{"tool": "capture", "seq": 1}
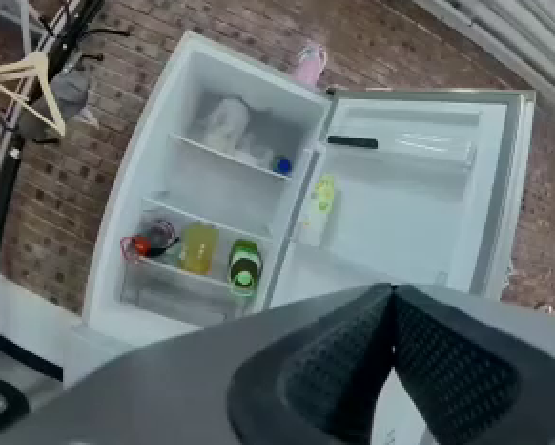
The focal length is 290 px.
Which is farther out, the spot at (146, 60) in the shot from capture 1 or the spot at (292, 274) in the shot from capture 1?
The spot at (146, 60) in the shot from capture 1
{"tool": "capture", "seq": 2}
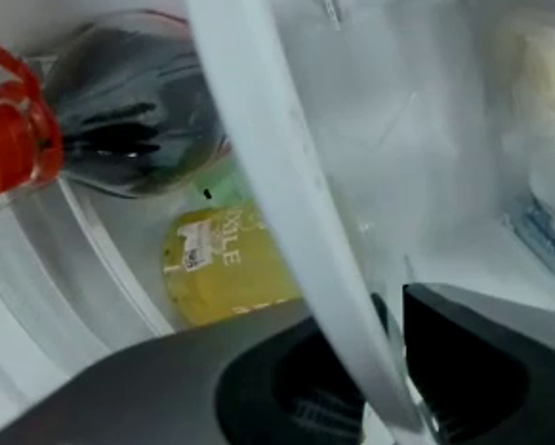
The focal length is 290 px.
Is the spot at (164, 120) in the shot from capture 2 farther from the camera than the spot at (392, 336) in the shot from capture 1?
Yes
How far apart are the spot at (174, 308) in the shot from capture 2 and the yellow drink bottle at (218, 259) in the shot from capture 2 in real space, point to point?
0.064 metres
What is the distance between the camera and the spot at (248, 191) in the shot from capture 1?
1.214 metres
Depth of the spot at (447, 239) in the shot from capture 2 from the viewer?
0.435 metres
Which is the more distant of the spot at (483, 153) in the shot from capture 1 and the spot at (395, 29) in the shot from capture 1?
The spot at (395, 29) in the shot from capture 1
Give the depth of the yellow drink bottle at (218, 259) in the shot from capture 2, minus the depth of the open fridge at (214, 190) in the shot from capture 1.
-0.987 metres
